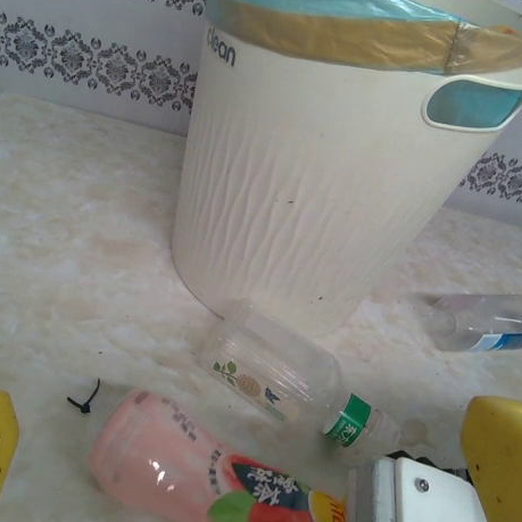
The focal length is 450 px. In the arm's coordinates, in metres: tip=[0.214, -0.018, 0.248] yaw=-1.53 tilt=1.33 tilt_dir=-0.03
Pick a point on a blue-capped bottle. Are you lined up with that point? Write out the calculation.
Blue-capped bottle: pixel (464, 322)
Going straight down, the gripper lands: below the image
Offset right in the image ~ 0.299 m
Offset up in the image ~ 0.258 m
Image right, in the arm's axes = (cos(yaw), sin(yaw)) = (cos(-1.53), sin(-1.53)) = (0.041, -0.999)
Image up, in the arm's axes = (-sin(yaw), cos(yaw)) = (0.999, 0.041)
Move = offset right * image right + offset up * image up = 0.299 * (0.041, -0.999) + 0.258 * (0.999, 0.041) = (0.270, -0.288) m
Goal = tip + move = (0.214, -0.018) + (0.270, -0.288) = (0.484, -0.306) m
Distance to move = sqrt(0.270**2 + (-0.288)**2) = 0.395 m
Lined up (within 0.02 m)? 0.395 >= 0.02, so no
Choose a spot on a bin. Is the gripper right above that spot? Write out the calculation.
Bin: pixel (330, 143)
Going straight down, the gripper lands: below the image
Offset right in the image ~ 0.067 m
Offset up in the image ~ 0.209 m
Image right, in the arm's axes = (cos(yaw), sin(yaw)) = (cos(-1.53), sin(-1.53)) = (0.041, -0.999)
Image up, in the arm's axes = (-sin(yaw), cos(yaw)) = (0.999, 0.041)
Move = offset right * image right + offset up * image up = 0.067 * (0.041, -0.999) + 0.209 * (0.999, 0.041) = (0.212, -0.058) m
Goal = tip + move = (0.214, -0.018) + (0.212, -0.058) = (0.426, -0.076) m
Distance to move = sqrt(0.212**2 + (-0.058)**2) = 0.220 m
Lined up (within 0.02 m)? 0.220 >= 0.02, so no
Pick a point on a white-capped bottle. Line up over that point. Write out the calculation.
White-capped bottle: pixel (278, 369)
Going straight down, the gripper lands: below the image
Offset right in the image ~ 0.086 m
Offset up in the image ~ 0.154 m
Image right, in the arm's axes = (cos(yaw), sin(yaw)) = (cos(-1.53), sin(-1.53)) = (0.041, -0.999)
Image up, in the arm's axes = (-sin(yaw), cos(yaw)) = (0.999, 0.041)
Move = offset right * image right + offset up * image up = 0.086 * (0.041, -0.999) + 0.154 * (0.999, 0.041) = (0.157, -0.080) m
Goal = tip + move = (0.214, -0.018) + (0.157, -0.080) = (0.371, -0.098) m
Distance to move = sqrt(0.157**2 + (-0.080)**2) = 0.176 m
Lined up before moving (within 0.02 m)? 0.176 >= 0.02, so no
